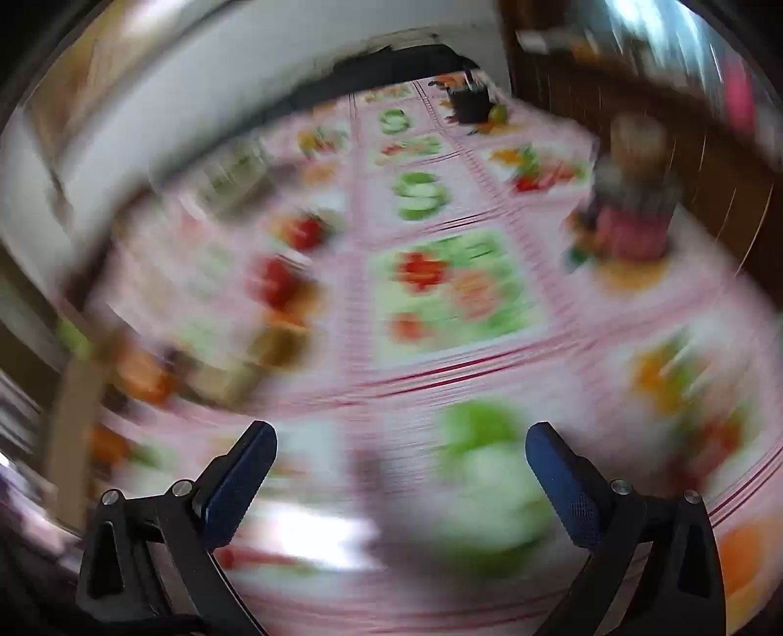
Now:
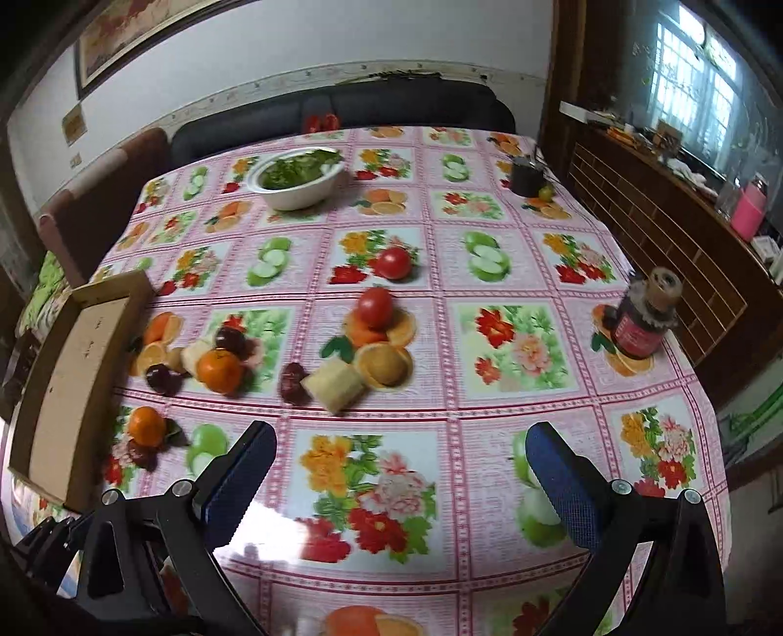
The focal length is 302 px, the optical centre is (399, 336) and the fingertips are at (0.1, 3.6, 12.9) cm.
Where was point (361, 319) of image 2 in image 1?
[267, 302]
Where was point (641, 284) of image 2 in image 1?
[608, 157]
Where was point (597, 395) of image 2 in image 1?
[580, 331]
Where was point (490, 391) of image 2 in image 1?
[412, 354]
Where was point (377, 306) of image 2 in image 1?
[275, 284]
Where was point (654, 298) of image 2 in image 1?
[627, 163]
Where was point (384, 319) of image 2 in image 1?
[285, 296]
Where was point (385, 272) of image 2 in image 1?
[302, 245]
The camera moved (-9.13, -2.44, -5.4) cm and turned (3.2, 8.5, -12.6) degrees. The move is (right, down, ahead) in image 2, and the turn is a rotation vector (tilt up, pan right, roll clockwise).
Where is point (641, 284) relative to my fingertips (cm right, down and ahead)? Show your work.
In image 1: (608, 157)
Lens distortion: too large to triangulate
Depth by eye ≈ 21.3 cm
Right of the camera ≈ 22.8 cm
Down from the camera ≈ -4.9 cm
From the fingertips = (right, down, depth) − fingertips = (22.8, -4.9, 21.3) − (0.1, 3.6, 12.9) = (22.7, -8.5, 8.4) cm
If I closed now, would that point be between the fingertips? no
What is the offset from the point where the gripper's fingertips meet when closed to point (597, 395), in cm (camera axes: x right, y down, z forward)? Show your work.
In image 1: (580, 331)
Lens distortion: too large to triangulate
Depth by eye ≈ 21.1 cm
Right of the camera ≈ 16.6 cm
Down from the camera ≈ 5.0 cm
From the fingertips = (right, down, depth) − fingertips = (16.6, 5.0, 21.1) − (0.1, 3.6, 12.9) = (16.5, 1.4, 8.2) cm
If I closed now, would that point be between the fingertips? no
